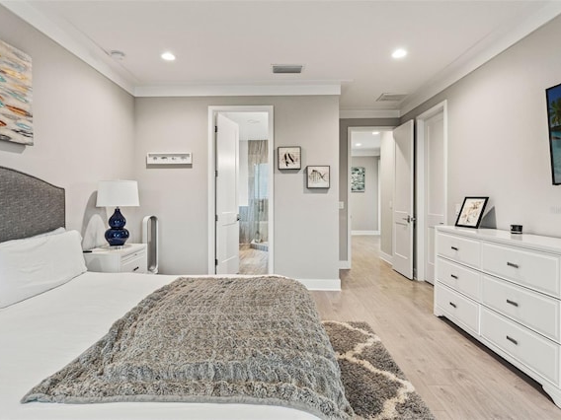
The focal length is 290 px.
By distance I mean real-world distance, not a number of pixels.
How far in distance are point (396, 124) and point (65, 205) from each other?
4.80m

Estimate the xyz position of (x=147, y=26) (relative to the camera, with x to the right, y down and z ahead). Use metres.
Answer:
(-1.13, -1.56, 2.41)

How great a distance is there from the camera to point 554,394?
1737 millimetres

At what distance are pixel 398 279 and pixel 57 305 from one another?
13.5 ft

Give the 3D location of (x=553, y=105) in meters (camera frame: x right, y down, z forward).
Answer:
(1.83, -0.71, 2.03)

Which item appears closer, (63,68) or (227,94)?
(63,68)

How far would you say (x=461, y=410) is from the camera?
1.66 m

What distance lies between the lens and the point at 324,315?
2944 mm

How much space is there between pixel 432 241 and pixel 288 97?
2737 mm

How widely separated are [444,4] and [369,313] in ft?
9.01

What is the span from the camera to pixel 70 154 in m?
2.52

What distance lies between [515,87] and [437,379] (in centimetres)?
243

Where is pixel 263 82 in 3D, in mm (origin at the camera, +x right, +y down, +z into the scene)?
(-223, -1598, 3624)

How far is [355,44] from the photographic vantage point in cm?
278

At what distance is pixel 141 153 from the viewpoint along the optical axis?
3734 mm

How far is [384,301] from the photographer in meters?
3.42

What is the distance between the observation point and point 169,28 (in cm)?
245

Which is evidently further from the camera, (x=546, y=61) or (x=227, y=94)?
(x=227, y=94)

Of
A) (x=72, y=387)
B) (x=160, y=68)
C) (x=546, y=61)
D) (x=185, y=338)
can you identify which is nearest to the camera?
(x=72, y=387)

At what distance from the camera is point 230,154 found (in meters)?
4.26

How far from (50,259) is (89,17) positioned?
193 cm

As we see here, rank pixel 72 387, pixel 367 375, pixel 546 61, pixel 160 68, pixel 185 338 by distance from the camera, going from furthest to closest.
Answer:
pixel 160 68, pixel 546 61, pixel 367 375, pixel 185 338, pixel 72 387

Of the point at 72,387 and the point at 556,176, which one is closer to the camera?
the point at 72,387
